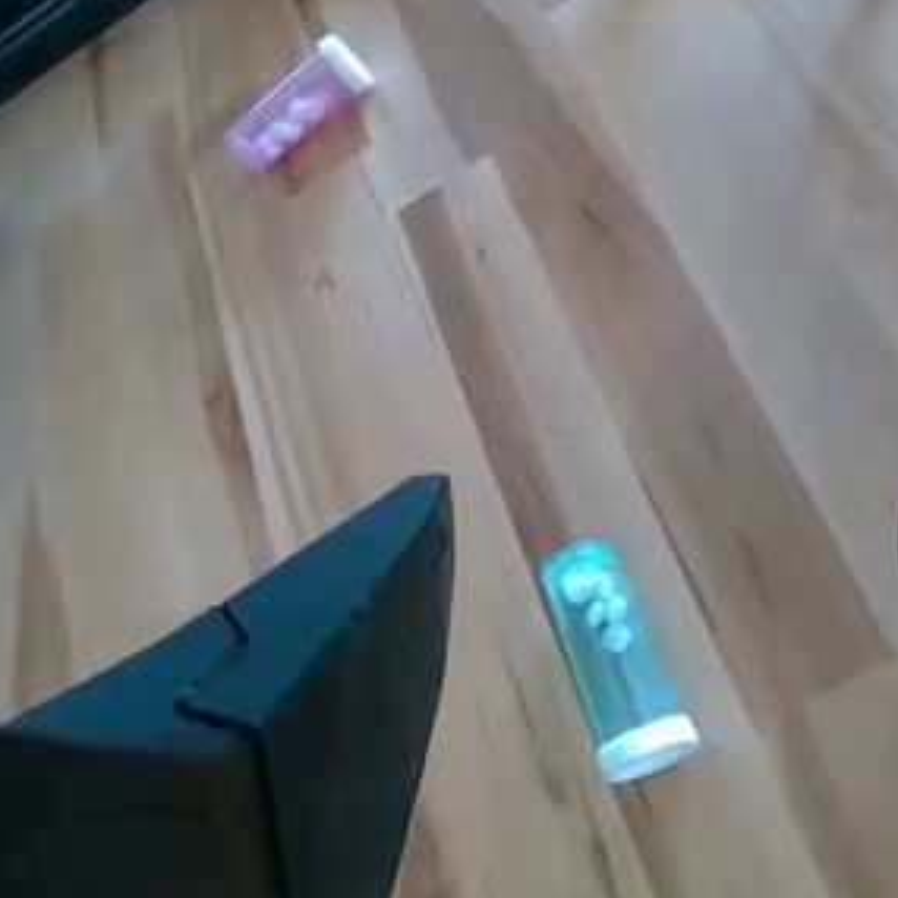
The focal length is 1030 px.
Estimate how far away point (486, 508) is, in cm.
33.5
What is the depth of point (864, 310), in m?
0.311
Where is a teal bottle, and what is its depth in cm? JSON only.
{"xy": [615, 660], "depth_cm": 28.7}
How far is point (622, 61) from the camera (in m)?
0.387
